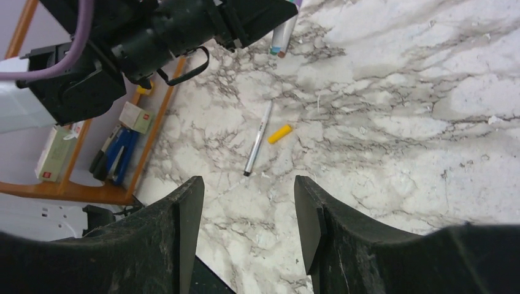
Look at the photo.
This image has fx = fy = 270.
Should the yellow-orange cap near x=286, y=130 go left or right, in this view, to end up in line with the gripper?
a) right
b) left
b

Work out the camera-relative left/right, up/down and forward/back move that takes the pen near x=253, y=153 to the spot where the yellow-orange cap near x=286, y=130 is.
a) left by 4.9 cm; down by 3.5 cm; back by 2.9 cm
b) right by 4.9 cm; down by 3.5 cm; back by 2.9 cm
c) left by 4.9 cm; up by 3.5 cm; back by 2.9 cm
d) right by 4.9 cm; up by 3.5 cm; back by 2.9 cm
d

